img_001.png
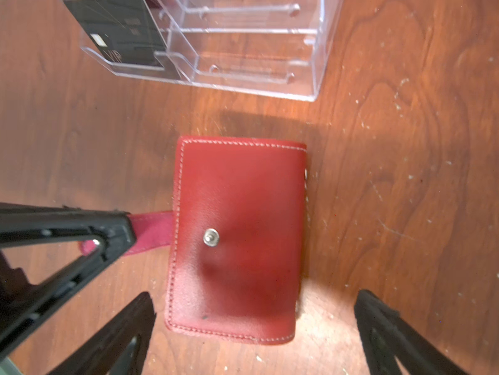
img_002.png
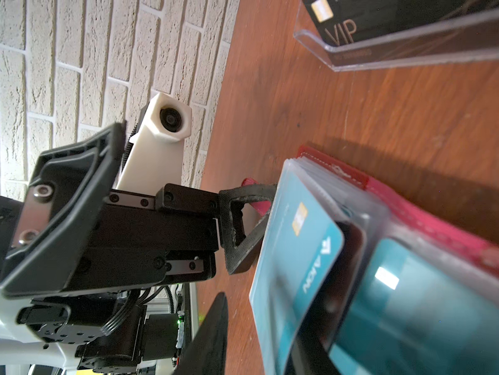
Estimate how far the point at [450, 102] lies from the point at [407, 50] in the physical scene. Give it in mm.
25 millimetres
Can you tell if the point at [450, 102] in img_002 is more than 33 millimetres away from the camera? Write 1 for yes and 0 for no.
1
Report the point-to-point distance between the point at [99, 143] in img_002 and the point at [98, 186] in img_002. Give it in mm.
18 millimetres
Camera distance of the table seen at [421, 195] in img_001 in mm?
110 millimetres
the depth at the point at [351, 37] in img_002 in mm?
91 millimetres
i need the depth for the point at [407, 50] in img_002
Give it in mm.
75 millimetres
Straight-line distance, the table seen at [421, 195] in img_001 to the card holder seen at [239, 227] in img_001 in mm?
98 millimetres
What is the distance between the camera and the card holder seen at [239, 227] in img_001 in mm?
115 millimetres
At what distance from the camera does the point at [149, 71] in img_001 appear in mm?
180 millimetres
